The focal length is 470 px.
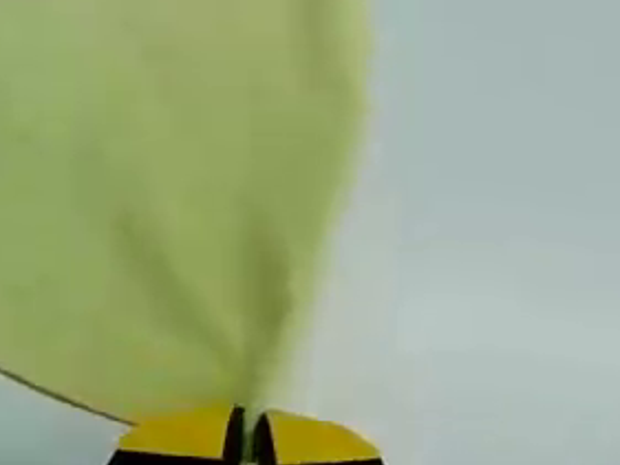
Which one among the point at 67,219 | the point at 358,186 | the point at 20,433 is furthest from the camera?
the point at 358,186

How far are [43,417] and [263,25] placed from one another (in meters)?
0.17

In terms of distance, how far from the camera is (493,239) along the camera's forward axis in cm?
15.4

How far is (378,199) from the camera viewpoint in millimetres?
154

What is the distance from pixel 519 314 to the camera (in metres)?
0.14

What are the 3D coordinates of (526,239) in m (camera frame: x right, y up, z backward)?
(0.078, -0.003, -0.155)

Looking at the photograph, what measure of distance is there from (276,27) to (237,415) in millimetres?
150

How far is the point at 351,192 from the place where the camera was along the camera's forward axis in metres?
0.15

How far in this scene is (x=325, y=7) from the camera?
0.609 ft

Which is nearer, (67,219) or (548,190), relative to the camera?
(67,219)

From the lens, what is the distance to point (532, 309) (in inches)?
5.71

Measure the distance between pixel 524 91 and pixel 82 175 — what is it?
18.1cm

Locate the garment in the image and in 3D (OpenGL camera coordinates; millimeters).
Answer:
(58, 131), at (-89, 36, -145)

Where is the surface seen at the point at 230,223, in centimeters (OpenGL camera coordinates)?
(-2.4, 0.3, -13.9)

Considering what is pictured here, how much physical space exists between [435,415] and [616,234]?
10.7cm

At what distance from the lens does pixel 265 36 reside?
177mm

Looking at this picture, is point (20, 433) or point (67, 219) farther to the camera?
point (67, 219)

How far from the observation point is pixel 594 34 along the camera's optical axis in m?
0.21
